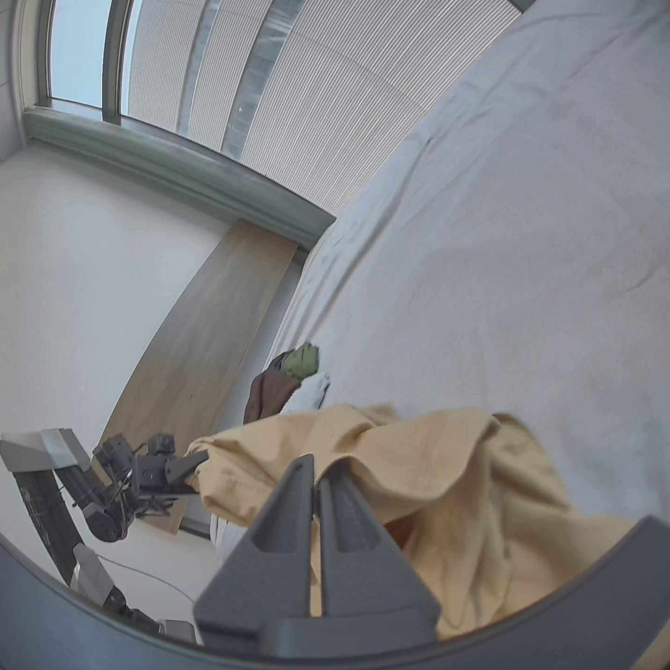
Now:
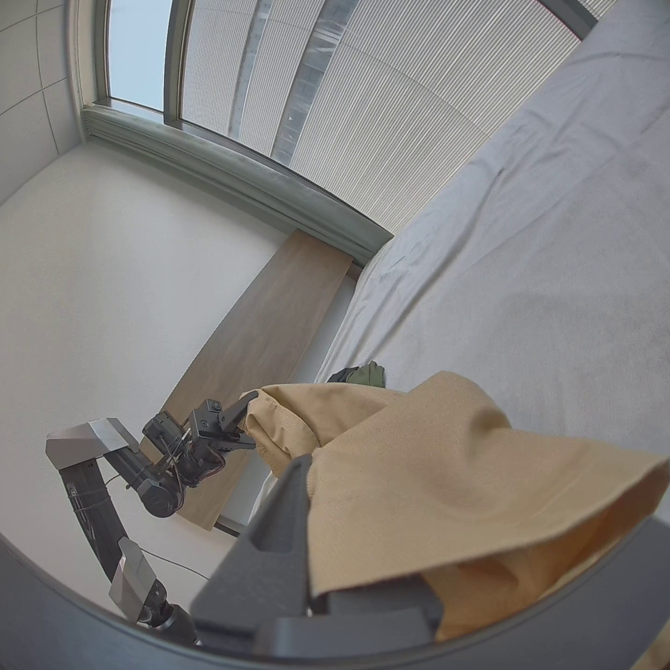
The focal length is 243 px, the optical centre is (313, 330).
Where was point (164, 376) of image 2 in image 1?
[112, 380]
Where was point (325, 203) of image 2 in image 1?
[266, 190]
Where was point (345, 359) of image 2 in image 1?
[287, 344]
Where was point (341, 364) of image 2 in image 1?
[283, 349]
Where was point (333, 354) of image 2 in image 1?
[279, 341]
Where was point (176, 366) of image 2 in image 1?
[123, 368]
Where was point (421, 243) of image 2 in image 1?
[358, 221]
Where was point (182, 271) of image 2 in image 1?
[123, 270]
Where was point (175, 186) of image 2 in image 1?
[116, 183]
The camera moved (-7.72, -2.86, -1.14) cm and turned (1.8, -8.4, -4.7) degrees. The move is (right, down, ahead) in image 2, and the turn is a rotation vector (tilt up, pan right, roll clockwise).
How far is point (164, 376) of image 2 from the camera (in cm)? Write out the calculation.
Same point in image 1: (112, 380)
Lens distortion: too large to triangulate
Depth by eye ≈ 91.0 cm
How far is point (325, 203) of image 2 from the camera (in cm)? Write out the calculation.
Same point in image 1: (266, 190)
Lens distortion: too large to triangulate
Depth by eye ≈ 117.4 cm
